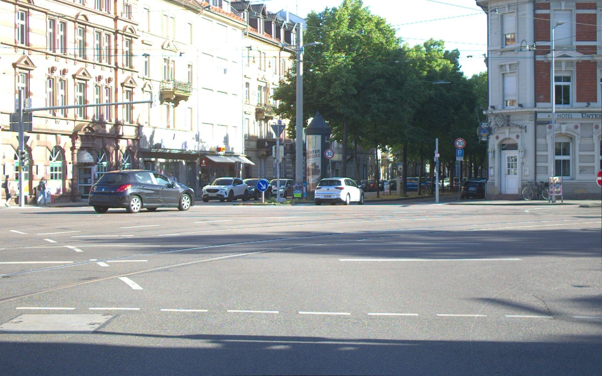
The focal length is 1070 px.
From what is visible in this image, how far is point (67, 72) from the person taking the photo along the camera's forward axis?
65.9 metres

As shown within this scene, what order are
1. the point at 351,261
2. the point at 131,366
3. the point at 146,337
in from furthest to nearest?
1. the point at 351,261
2. the point at 146,337
3. the point at 131,366

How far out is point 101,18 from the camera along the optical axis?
70.0 m

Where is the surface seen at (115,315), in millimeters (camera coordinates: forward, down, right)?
(10544, 1277, -1801)

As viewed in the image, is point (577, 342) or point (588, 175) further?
point (588, 175)

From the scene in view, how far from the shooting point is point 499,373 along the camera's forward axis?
8.08 metres

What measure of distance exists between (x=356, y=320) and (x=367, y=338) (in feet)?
3.59

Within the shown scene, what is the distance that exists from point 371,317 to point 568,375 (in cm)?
310

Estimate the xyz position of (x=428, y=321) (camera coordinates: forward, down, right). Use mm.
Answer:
(10582, 1348, 1272)

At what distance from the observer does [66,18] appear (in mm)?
65749

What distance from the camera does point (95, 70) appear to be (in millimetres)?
68972

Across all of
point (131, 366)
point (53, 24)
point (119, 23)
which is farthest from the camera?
point (119, 23)

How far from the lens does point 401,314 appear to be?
10969 mm

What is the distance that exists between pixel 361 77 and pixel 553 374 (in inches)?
2312

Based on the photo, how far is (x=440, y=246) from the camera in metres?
20.1

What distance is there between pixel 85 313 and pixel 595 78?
50.7 m

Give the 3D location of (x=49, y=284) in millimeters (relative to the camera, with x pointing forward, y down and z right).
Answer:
(13353, 1233, -3102)

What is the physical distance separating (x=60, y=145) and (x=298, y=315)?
56.1 m

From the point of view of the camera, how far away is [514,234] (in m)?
23.3

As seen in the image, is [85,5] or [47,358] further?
[85,5]

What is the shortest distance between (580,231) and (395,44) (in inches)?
1826

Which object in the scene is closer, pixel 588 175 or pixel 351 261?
pixel 351 261

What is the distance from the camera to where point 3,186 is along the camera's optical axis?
55297 millimetres
